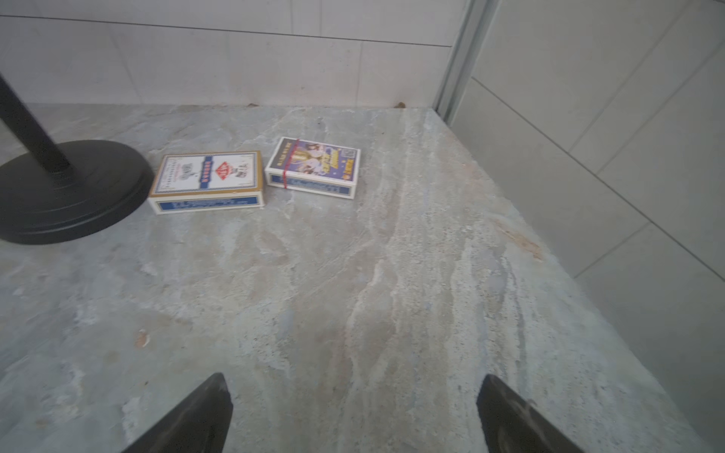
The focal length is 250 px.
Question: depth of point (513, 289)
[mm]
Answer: 215 mm

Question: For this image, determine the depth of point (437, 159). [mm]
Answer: 332 mm

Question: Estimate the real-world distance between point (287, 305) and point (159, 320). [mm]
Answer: 84 mm

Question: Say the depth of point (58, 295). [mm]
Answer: 174 mm

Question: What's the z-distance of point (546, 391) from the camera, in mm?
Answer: 168 mm

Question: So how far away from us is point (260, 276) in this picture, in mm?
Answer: 199 mm

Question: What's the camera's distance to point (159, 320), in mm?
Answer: 171 mm

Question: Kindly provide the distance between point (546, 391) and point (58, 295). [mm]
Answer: 336 mm

